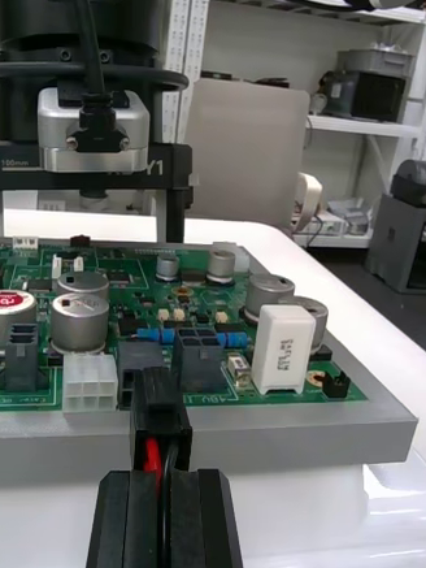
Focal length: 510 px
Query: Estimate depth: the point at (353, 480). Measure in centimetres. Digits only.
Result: 16.5
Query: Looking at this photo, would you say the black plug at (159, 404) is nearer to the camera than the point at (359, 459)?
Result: Yes.
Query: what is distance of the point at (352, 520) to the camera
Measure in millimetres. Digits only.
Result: 165
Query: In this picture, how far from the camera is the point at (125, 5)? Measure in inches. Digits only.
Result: 9.3
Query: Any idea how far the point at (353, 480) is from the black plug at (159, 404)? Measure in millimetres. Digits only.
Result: 80
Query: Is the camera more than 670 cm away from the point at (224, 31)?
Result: No.
